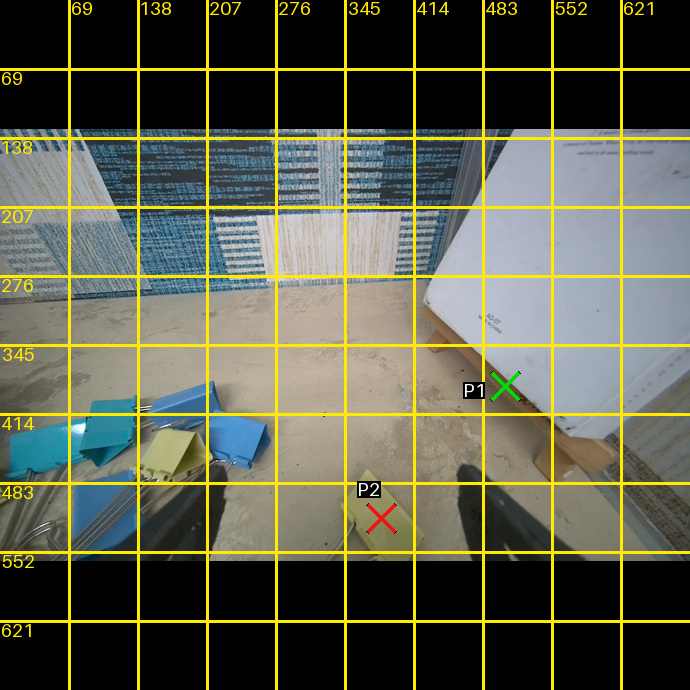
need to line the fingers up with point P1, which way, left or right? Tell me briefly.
Looks like right.
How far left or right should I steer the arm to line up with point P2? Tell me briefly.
2.8cm right, roughly.
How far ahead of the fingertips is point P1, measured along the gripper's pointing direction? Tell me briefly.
Approximately 11.6cm.
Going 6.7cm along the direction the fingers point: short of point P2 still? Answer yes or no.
no
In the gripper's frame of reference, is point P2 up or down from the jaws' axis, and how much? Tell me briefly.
9.9cm down relative to the gripper axis.
